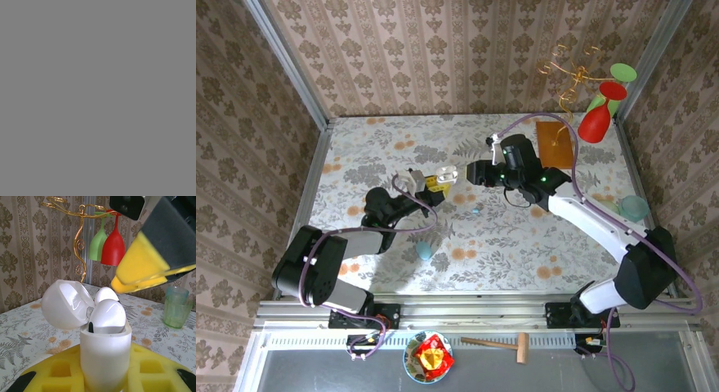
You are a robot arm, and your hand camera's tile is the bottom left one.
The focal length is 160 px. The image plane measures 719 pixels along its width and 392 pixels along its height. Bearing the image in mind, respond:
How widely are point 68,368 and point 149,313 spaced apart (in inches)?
22.22

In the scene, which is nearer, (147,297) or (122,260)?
(122,260)

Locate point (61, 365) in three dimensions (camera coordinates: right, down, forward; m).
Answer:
(-0.016, 0.031, 0.070)

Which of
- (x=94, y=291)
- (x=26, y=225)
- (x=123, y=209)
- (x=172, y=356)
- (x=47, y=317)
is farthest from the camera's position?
(x=94, y=291)

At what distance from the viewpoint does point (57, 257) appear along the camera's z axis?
709 millimetres

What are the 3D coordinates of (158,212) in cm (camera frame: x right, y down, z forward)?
(4.4, -5.9, 11.2)

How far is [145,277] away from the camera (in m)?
0.116

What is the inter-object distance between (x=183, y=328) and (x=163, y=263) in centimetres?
48.4

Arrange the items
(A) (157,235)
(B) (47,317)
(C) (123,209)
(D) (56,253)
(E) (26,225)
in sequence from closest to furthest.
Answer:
(B) (47,317) → (A) (157,235) → (C) (123,209) → (E) (26,225) → (D) (56,253)

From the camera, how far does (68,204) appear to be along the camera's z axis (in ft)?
2.249

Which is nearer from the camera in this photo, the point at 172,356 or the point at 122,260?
the point at 122,260

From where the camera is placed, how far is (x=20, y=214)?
0.521 metres

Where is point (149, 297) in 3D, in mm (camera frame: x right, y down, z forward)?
(252, 15, 768)

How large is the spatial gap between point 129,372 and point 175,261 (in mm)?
83

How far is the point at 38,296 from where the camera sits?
0.671 meters

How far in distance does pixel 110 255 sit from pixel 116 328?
477 mm

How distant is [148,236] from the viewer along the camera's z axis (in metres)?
0.110

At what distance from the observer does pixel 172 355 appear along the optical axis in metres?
0.391

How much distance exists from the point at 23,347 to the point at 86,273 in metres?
0.588

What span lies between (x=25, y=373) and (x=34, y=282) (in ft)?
2.035

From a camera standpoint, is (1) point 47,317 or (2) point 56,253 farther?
(2) point 56,253

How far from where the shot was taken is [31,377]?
59 mm

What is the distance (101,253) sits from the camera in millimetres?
584
